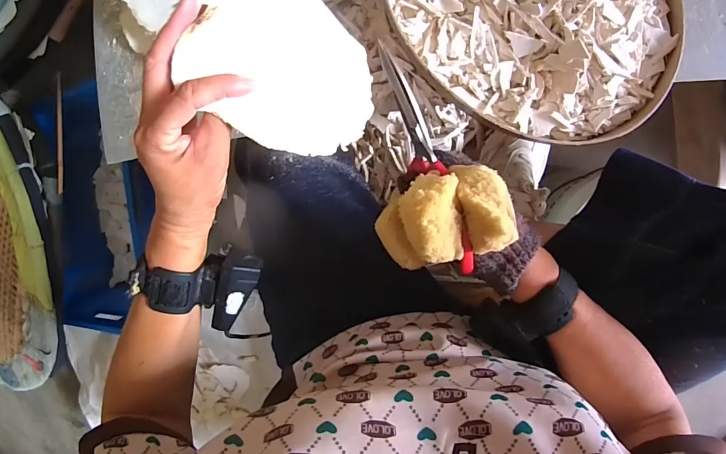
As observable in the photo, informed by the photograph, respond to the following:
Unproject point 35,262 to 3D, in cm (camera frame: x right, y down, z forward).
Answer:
(-68.2, 9.4, 66.7)

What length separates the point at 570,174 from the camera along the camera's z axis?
68.2cm

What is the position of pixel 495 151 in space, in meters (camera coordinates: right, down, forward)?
(0.167, -0.090, 0.492)

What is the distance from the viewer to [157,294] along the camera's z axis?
27.1cm

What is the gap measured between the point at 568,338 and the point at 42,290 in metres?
0.924

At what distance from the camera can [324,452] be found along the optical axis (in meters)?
0.194

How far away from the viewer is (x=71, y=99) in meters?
0.819

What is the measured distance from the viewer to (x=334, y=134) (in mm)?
273

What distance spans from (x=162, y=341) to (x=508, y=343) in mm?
277

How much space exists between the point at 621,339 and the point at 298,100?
312mm

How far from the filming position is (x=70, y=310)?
852mm

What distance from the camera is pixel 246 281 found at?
1.015ft

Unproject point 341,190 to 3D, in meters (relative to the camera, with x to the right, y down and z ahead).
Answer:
(-0.025, -0.044, 0.492)

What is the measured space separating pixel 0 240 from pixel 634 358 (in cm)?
111.8

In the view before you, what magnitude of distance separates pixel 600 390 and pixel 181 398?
0.340 m

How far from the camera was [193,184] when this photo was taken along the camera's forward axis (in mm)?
248

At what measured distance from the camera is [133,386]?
10.89 inches
